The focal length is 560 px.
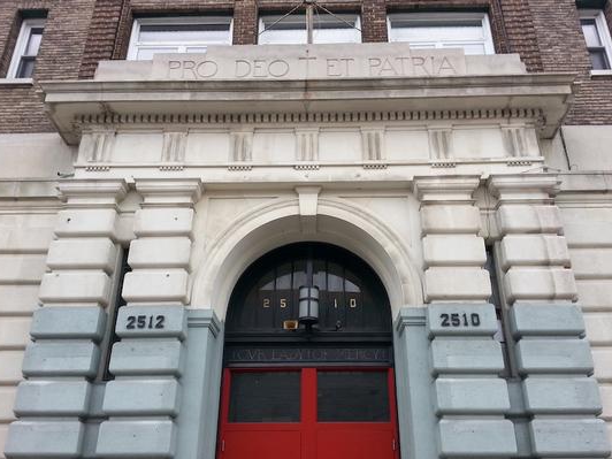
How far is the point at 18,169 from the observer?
402 inches

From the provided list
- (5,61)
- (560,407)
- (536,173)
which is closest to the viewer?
(560,407)

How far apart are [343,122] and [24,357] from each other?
606 centimetres

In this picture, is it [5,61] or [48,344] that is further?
[5,61]

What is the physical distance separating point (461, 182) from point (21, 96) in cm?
863

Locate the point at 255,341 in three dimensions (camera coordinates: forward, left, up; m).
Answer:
(9.10, 0.81, -1.80)

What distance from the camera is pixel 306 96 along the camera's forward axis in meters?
9.16

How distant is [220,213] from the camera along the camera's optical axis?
9111mm

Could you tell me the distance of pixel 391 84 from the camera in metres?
9.09

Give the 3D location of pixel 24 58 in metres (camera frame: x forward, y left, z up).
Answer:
(12.15, 6.03, 3.67)

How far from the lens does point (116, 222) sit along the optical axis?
350 inches

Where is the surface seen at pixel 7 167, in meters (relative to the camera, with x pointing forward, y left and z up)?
(10.27, 5.40, 1.13)

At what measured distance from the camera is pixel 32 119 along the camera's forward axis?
1089 centimetres

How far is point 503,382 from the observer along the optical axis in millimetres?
7503

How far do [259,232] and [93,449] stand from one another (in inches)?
153

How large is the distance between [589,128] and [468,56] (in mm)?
2673

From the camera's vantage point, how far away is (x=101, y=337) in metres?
8.16

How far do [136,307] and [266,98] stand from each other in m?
3.86

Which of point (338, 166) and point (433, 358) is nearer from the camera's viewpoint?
point (433, 358)

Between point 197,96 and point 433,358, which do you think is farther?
point 197,96

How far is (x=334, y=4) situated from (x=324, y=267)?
596 cm

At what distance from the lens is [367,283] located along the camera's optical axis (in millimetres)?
9644

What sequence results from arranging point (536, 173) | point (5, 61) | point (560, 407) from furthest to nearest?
point (5, 61), point (536, 173), point (560, 407)
